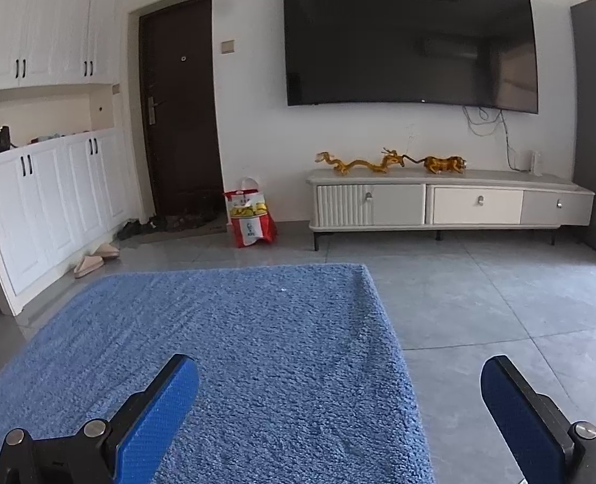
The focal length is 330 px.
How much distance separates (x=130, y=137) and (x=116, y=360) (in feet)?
9.18

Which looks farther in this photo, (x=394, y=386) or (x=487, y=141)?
(x=487, y=141)

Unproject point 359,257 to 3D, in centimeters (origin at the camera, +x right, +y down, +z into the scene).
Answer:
(32.4, 7.9, 175.3)

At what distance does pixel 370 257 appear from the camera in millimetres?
1741

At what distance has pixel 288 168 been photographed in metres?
2.02

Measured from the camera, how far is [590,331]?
2.901ft

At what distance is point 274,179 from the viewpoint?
206.9 centimetres

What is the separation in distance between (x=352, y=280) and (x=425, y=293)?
3.085ft

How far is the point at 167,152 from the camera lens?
279.9 cm

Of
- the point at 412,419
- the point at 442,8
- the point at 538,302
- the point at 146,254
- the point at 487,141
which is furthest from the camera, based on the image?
the point at 146,254

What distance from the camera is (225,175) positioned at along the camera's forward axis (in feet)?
7.01

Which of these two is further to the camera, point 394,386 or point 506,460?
point 506,460

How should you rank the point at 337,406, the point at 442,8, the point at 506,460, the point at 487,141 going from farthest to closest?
the point at 487,141 → the point at 442,8 → the point at 506,460 → the point at 337,406

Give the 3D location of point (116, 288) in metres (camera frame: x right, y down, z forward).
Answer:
(-0.370, 0.086, 0.599)

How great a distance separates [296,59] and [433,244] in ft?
4.43

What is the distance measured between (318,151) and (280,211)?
1.505 feet

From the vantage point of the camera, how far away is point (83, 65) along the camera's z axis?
1990 millimetres

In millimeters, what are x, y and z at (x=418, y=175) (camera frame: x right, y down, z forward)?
(646, -372, 1718)

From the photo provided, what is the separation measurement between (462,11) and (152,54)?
2528 millimetres

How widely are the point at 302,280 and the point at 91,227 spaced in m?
2.46

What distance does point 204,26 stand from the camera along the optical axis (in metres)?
2.34

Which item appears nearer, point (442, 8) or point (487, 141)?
point (442, 8)

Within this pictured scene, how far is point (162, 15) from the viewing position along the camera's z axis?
7.660 ft
